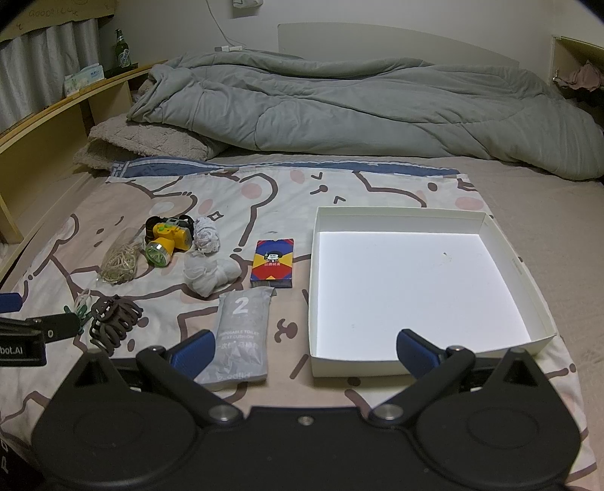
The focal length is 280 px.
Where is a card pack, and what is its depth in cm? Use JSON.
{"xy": [273, 264], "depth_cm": 41.4}
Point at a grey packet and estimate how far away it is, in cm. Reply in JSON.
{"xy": [240, 332], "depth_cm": 31.5}
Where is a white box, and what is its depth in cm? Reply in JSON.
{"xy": [503, 243], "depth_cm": 38.8}
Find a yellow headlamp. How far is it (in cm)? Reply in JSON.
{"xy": [166, 241], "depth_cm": 44.6}
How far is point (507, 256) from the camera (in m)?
0.375
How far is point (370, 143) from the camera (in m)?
0.716
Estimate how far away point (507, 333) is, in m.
0.315
